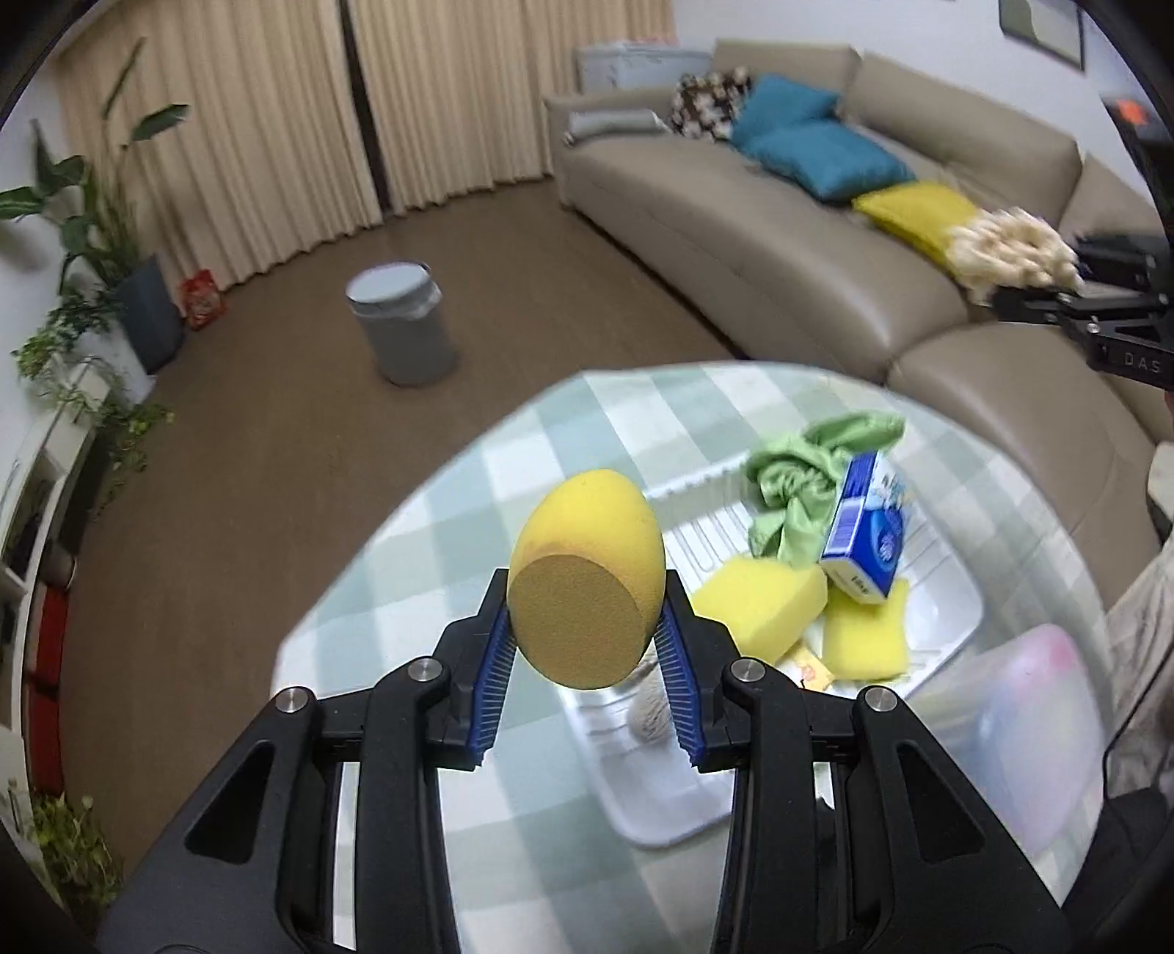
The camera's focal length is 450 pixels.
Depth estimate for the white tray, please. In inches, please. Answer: 9.0 in.
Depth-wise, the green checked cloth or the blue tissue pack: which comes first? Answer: The blue tissue pack.
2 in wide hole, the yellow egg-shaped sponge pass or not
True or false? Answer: True.
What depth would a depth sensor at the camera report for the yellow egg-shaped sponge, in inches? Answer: 3.6 in.
